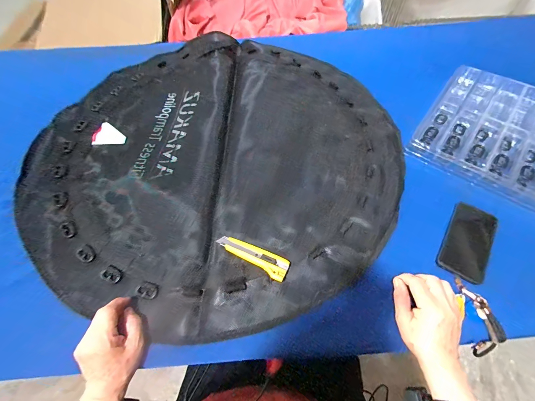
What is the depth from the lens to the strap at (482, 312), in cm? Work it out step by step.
Opposite edges: (459, 277), (479, 357)
Physical size across the view: about 14.0 cm
Size in the image = sqrt((479 - 459)^2 + (357 - 277)^2) = 82 px
Focal length: about 260 px
Distance from the camera = focal length * physical size / size in the image = 260 * 14.0 / 82 = 44.4 cm
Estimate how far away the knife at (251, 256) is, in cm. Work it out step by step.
Opposite edges: (217, 239), (286, 273)
Physical size across the view: about 14.7 cm
Size in the image = sqrt((286 - 217)^2 + (273 - 239)^2) = 77 px
Distance from the camera = focal length * physical size / size in the image = 260 * 14.7 / 77 = 49.6 cm
